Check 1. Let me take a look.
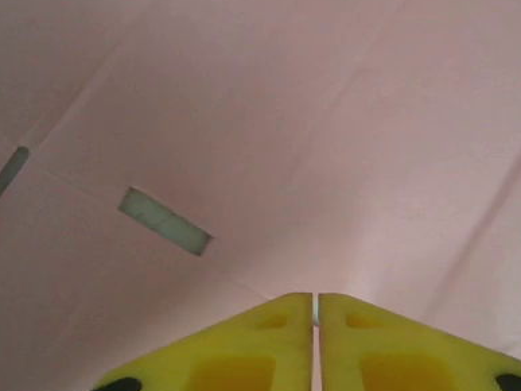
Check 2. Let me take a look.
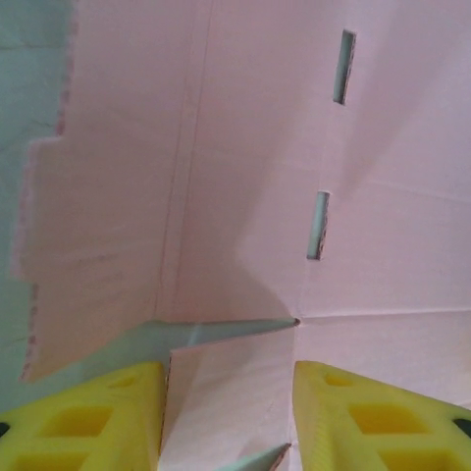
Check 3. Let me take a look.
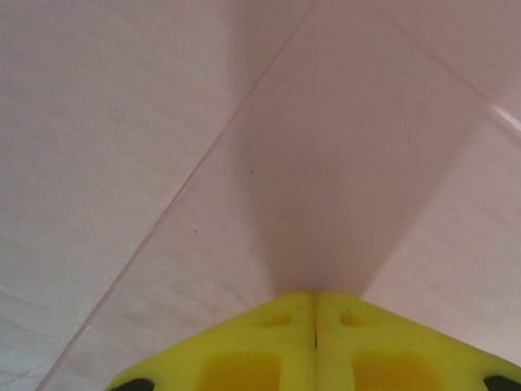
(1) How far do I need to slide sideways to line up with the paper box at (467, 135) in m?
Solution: Right: 0.027 m
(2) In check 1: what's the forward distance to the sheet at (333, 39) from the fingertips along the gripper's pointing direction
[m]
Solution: 0.045 m
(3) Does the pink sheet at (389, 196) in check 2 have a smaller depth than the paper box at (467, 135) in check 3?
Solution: No
